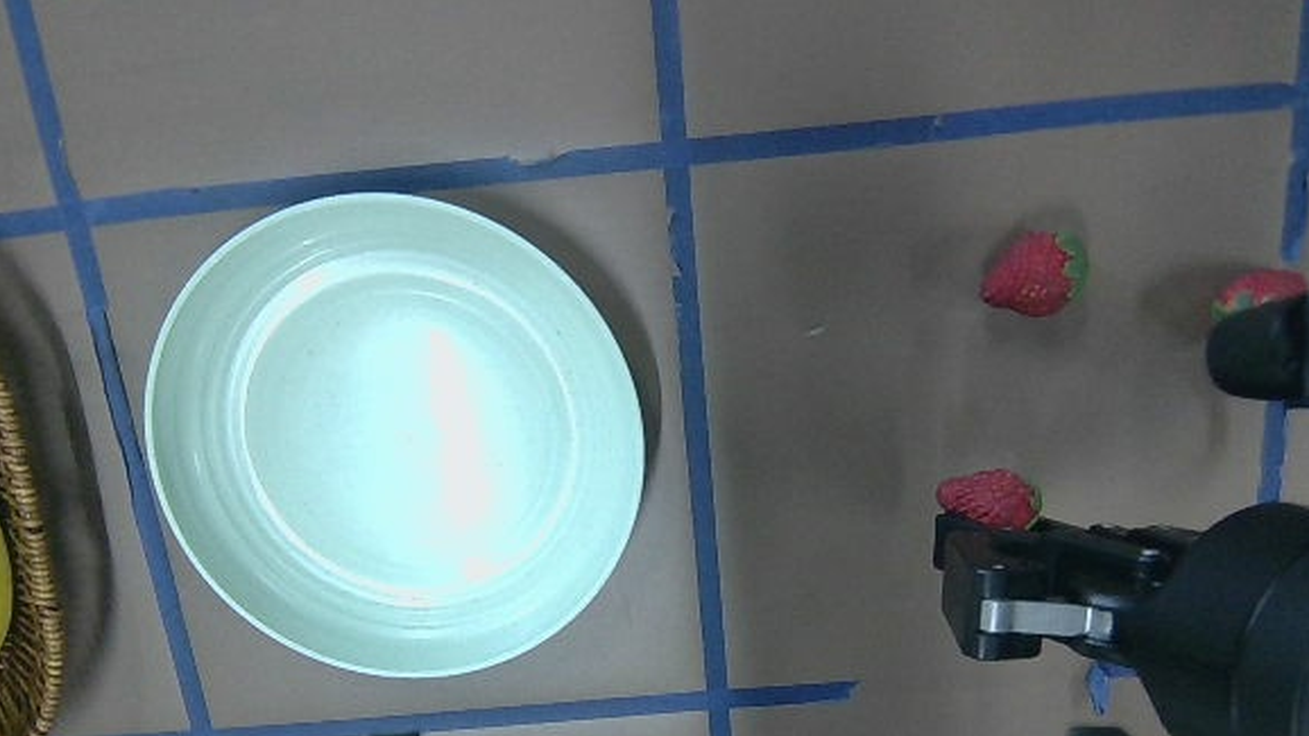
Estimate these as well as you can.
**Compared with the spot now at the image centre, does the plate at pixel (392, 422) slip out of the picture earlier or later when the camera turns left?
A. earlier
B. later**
B

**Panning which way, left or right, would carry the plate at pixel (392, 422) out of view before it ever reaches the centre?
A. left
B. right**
B

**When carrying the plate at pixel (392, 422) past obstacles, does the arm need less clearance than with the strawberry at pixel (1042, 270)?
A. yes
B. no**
B

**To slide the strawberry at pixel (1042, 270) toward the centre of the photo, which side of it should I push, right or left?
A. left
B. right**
B

